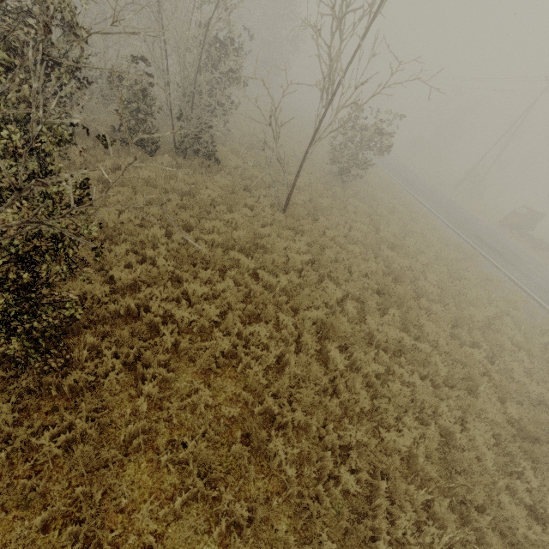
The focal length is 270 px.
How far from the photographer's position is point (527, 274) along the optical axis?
16.3 meters

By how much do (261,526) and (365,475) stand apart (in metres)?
2.03

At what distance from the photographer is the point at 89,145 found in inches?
401

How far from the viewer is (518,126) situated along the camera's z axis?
29.2 meters

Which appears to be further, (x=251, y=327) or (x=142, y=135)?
(x=251, y=327)

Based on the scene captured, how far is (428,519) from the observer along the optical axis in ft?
15.7

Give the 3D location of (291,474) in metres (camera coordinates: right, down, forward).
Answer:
(0.27, 3.25, 4.46)

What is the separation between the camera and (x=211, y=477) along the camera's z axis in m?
4.06

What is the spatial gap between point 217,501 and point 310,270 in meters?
6.50

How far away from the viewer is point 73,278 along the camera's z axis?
586cm

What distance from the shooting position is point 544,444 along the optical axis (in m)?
6.71

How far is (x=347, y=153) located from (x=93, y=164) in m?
13.6

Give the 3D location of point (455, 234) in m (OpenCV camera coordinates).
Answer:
(12.17, -2.69, 18.50)

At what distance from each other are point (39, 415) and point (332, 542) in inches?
187

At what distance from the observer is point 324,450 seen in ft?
16.7

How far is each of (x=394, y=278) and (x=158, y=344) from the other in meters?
8.67

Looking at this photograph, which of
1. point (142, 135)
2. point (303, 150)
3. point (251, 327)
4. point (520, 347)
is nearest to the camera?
point (142, 135)

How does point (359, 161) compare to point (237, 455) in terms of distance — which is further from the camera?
point (359, 161)

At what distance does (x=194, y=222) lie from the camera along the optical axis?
8.88 meters

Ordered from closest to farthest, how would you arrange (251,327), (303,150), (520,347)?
(251,327) → (520,347) → (303,150)

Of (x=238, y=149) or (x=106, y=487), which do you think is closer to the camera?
(x=106, y=487)
